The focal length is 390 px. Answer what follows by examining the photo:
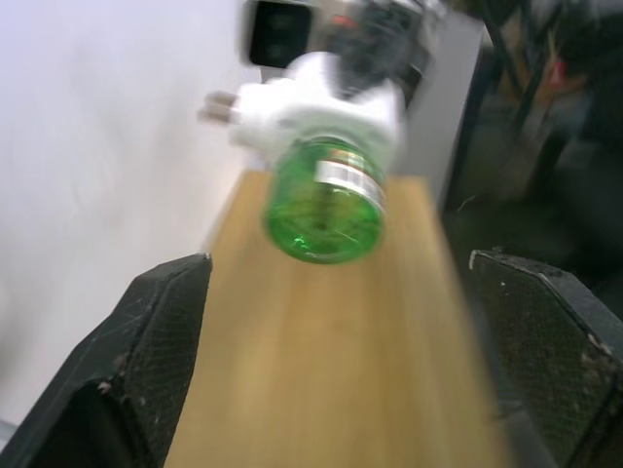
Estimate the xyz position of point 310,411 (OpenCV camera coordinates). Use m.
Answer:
(0.000, 0.148, 0.320)

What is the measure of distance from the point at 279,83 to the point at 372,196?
67mm

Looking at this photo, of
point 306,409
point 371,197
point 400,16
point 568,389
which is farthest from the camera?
point 306,409

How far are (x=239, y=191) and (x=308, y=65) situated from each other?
0.45 m

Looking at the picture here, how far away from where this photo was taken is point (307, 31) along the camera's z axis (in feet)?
0.77

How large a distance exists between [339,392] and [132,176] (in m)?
0.25

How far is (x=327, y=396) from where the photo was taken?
1.085ft

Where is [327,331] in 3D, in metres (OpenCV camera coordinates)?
(0.018, 0.098, 0.387)

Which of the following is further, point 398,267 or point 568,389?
point 398,267

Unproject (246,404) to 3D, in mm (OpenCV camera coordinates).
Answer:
(-54, 144, 326)

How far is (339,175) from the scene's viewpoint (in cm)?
13.9

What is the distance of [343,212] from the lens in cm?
14.3

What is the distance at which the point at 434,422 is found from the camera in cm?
31.1

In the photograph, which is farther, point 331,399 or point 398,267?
point 398,267

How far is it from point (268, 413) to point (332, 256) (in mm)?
220

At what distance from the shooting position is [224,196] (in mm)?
550

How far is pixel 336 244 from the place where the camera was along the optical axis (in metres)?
0.15

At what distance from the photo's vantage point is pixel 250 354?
0.37 metres

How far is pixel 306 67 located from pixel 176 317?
0.13 meters

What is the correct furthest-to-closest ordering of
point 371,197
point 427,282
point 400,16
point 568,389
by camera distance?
point 427,282 → point 400,16 → point 371,197 → point 568,389

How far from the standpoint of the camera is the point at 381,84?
173 mm

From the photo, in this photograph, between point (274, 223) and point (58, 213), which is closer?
point (274, 223)
